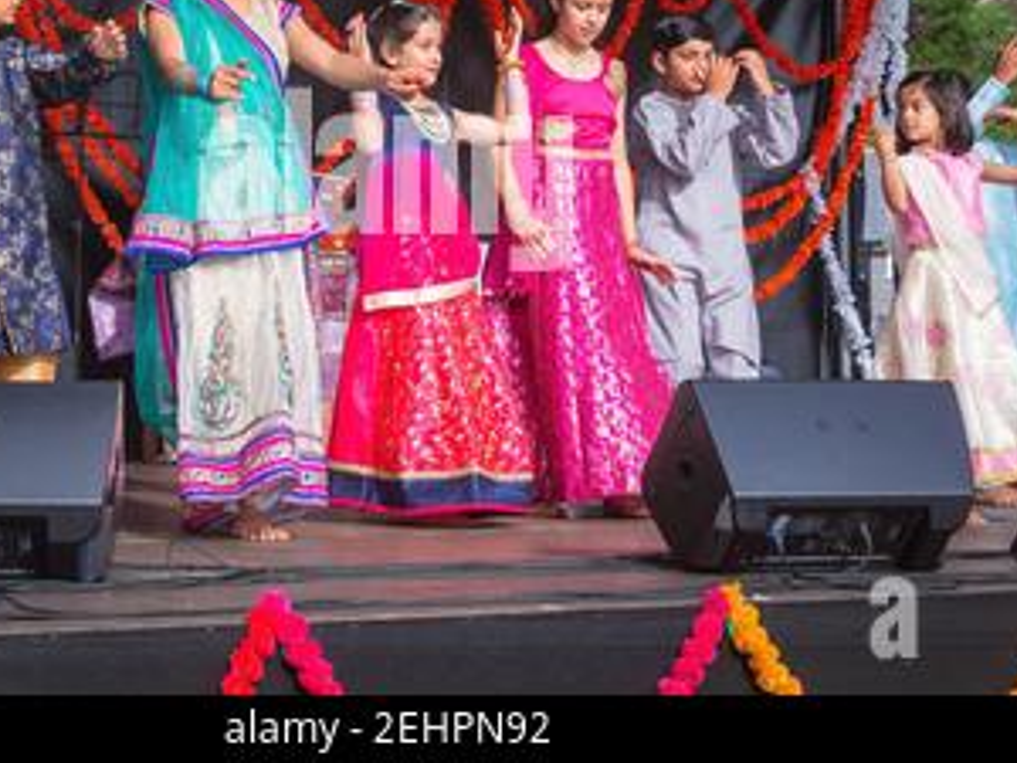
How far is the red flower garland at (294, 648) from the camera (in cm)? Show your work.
Endpoints: (220, 688), (344, 688)
Physical size ~ 19.7 cm
Apparent size = 344 - 220 = 124 px
Focal length ~ 2130 px
Depth = focal length * physical size / apparent size = 2130 * 19.7 / 124 = 338.4 cm
